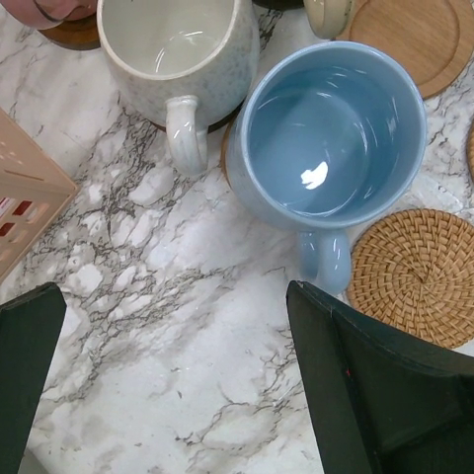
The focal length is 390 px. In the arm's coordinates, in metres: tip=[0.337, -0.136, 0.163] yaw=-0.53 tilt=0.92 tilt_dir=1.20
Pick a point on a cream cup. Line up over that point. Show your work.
Cream cup: at (175, 44)
Going straight down, the gripper lands at: (221, 272)
Gap right in the picture: about -0.029 m
Gap up in the picture: about 0.165 m
Picture right, in the arm's axes = (cos(yaw), sin(yaw)) = (cos(-0.53), sin(-0.53)) = (0.863, -0.506)
Picture up, in the arm's axes = (-sin(yaw), cos(yaw)) = (0.506, 0.863)
Move = gap right * picture right + gap up * picture up = -0.029 * (0.863, -0.506) + 0.165 * (0.506, 0.863) = (0.058, 0.157) m
Target = tip + move = (0.337, -0.136) + (0.058, 0.157) = (0.395, 0.021) m
Distance to move = sqrt(0.058^2 + 0.157^2) = 0.167 m
Lined up before moving (within 0.02 m)? 0.167 >= 0.02, so no
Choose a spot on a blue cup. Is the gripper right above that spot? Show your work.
Blue cup: at (326, 138)
Going straight down, the gripper lands at: (221, 272)
Gap right in the picture: about 0.075 m
Gap up in the picture: about 0.092 m
Picture right, in the arm's axes = (cos(yaw), sin(yaw)) = (cos(-0.53), sin(-0.53)) = (0.863, -0.506)
Picture up, in the arm's axes = (-sin(yaw), cos(yaw)) = (0.506, 0.863)
Move = gap right * picture right + gap up * picture up = 0.075 * (0.863, -0.506) + 0.092 * (0.506, 0.863) = (0.111, 0.041) m
Target = tip + move = (0.337, -0.136) + (0.111, 0.041) = (0.448, -0.095) m
Distance to move = sqrt(0.111^2 + 0.041^2) = 0.118 m
Lined up (within 0.02 m)? 0.118 >= 0.02, so no
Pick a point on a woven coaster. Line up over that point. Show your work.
Woven coaster: at (425, 276)
Going straight down, the gripper lands at: (221, 272)
Gap right in the picture: about 0.140 m
Gap up in the picture: about -0.002 m
Picture right, in the arm's axes = (cos(yaw), sin(yaw)) = (cos(-0.53), sin(-0.53)) = (0.863, -0.506)
Picture up, in the arm's axes = (-sin(yaw), cos(yaw)) = (0.506, 0.863)
Move = gap right * picture right + gap up * picture up = 0.140 * (0.863, -0.506) + (-0.002) * (0.506, 0.863) = (0.120, -0.073) m
Target = tip + move = (0.337, -0.136) + (0.120, -0.073) = (0.457, -0.209) m
Distance to move = sqrt(0.120^2 + (-0.073)^2) = 0.140 m
Lined up before moving (within 0.02 m)? 0.140 >= 0.02, so no
